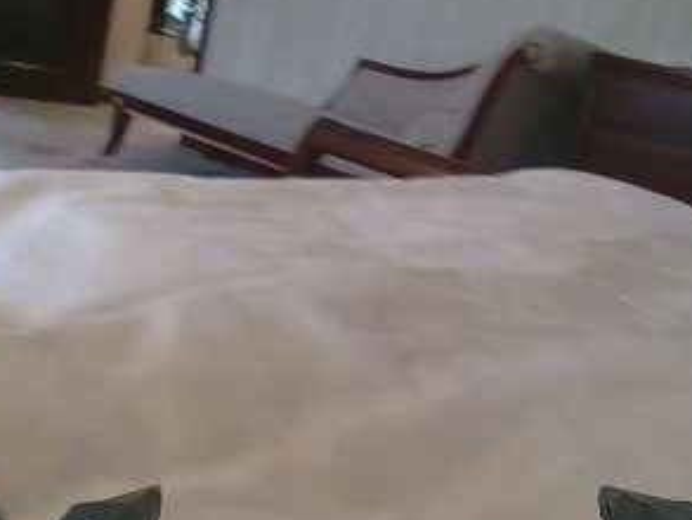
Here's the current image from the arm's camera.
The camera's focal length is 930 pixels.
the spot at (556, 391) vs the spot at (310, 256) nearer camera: the spot at (556, 391)
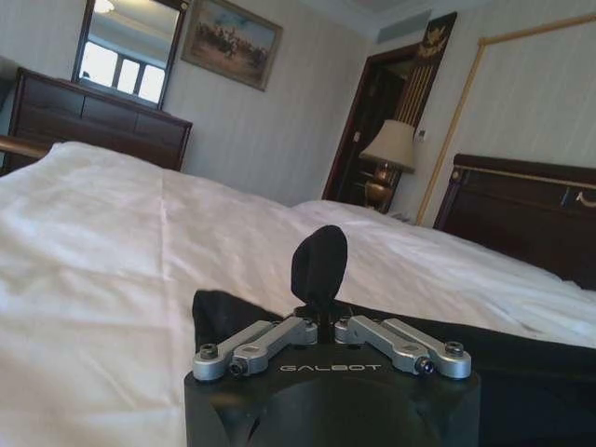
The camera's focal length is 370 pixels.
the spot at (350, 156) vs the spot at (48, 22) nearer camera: the spot at (48, 22)
